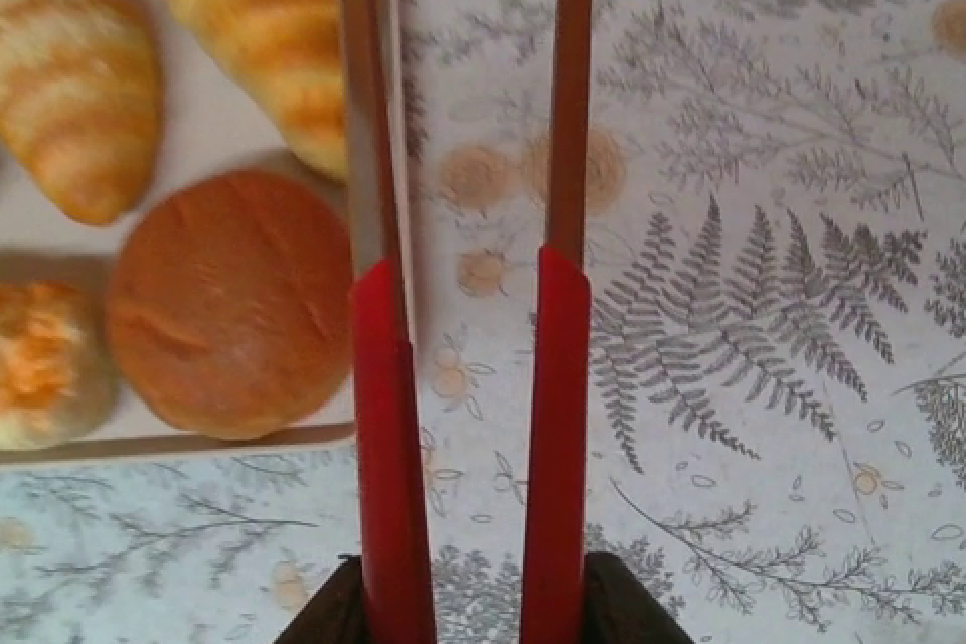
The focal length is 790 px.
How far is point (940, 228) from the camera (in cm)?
30.1
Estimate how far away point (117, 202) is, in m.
0.289
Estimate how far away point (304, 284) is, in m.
0.256
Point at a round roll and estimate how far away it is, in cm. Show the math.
Position in the image: (228, 300)
Endpoints: (229, 172), (229, 437)
Size in pixels = 437 - 172 = 265 px
Real size ~ 9.1 cm
Depth = focal length * real size / size in pixels = 790 * 9.1 / 265 = 27.1 cm
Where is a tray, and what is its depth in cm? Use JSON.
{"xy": [119, 451], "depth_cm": 28.5}
